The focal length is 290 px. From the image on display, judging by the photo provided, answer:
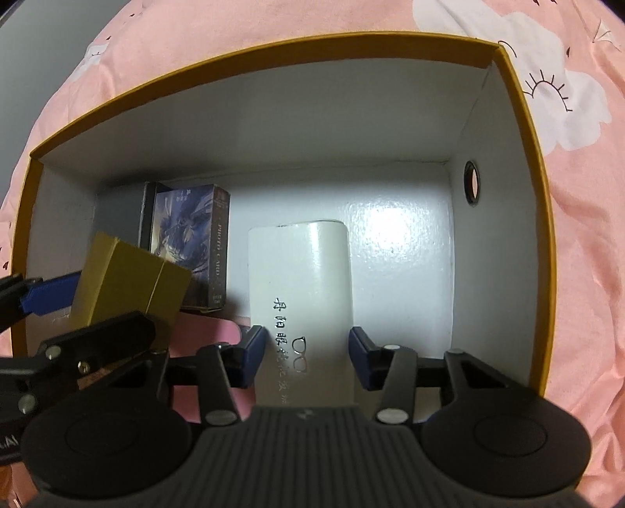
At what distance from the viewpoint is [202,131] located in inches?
5.83

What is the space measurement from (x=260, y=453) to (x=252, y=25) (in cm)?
24.9

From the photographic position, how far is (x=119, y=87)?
196 millimetres

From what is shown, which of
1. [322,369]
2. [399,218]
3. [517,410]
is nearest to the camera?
[517,410]

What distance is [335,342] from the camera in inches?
4.78

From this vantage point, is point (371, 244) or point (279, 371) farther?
point (371, 244)

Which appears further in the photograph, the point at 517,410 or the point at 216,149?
the point at 216,149

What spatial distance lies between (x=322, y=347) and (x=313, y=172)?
0.384 feet

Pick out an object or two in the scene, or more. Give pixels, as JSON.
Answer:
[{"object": "white glasses case", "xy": [300, 281]}]

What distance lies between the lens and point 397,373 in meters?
0.076

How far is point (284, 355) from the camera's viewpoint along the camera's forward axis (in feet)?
0.403

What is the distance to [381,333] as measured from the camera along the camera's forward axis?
0.547 feet

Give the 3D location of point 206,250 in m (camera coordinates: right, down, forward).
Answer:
(-0.062, -0.007, 0.181)

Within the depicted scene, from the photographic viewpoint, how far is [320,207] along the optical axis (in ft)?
0.602

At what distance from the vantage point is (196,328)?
19.1 centimetres

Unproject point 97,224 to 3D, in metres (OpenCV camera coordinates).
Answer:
(-0.172, -0.031, 0.200)

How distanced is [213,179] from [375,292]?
0.466ft

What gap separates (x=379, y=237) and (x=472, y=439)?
13.8 cm
